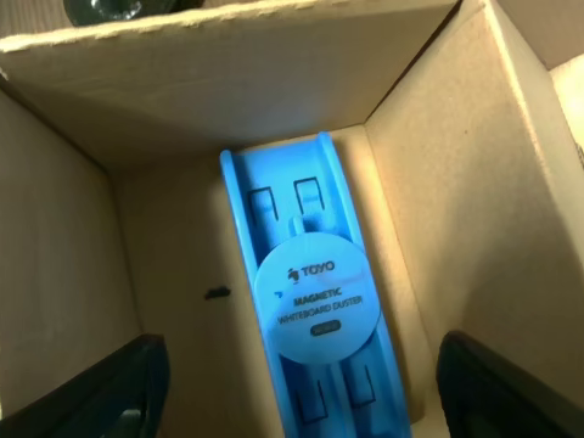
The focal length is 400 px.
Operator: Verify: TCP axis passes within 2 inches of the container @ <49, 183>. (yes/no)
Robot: no
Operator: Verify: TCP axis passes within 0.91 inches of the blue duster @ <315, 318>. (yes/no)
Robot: no
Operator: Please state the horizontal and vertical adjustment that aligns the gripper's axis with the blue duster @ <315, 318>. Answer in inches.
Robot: 0.3 inches right; 1.3 inches down
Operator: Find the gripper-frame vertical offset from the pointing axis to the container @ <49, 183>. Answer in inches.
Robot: 1.2 inches up
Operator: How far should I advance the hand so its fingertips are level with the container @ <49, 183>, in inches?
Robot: 1.5 inches
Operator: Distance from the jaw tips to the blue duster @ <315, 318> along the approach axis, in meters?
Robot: 0.057 meters
